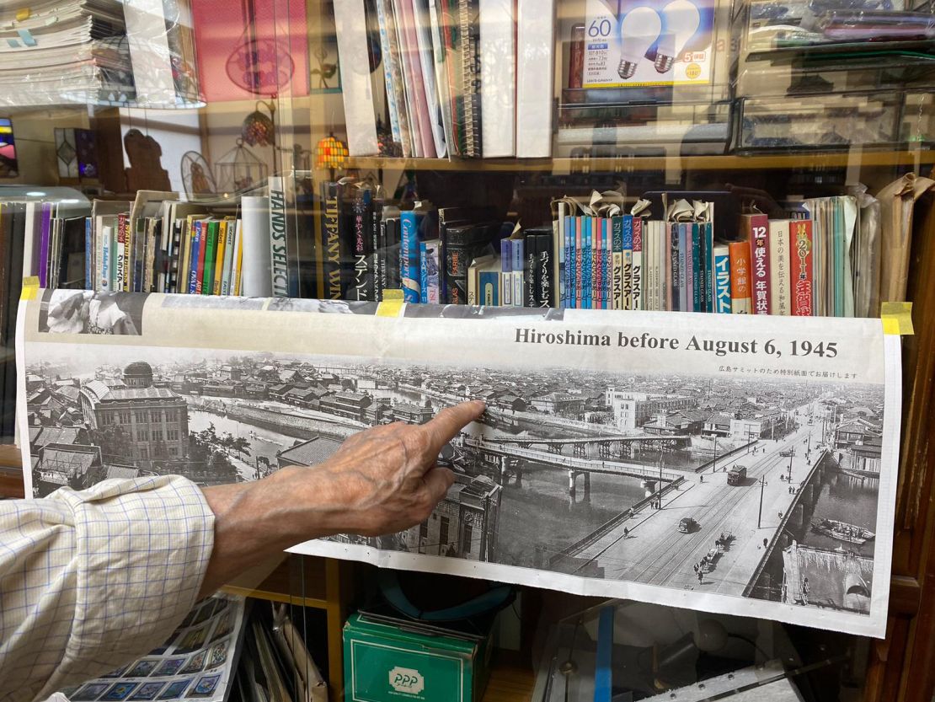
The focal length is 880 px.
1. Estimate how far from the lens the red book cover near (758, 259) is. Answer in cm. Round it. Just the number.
84
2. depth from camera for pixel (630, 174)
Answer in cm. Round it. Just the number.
90
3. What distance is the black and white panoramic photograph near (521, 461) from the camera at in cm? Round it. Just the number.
89
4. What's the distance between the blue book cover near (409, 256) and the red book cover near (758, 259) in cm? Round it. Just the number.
36
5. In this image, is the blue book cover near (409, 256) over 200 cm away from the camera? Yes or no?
No.
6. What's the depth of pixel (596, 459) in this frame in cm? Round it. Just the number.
88
